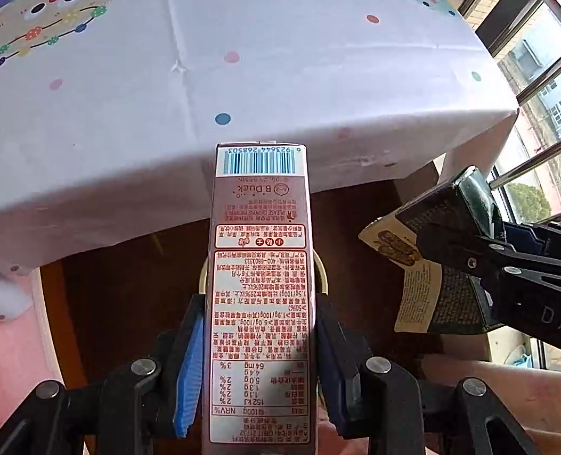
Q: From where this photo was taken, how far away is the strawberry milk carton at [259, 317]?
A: 0.102 m.
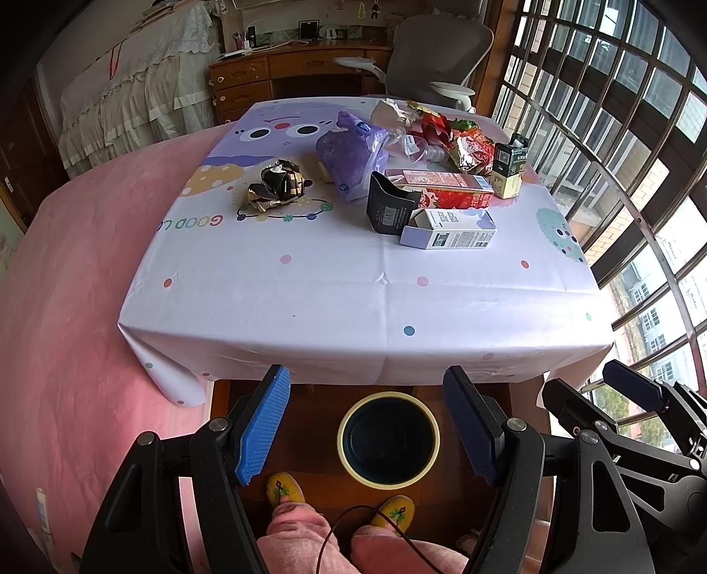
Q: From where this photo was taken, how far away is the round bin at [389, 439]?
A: 0.748 m.
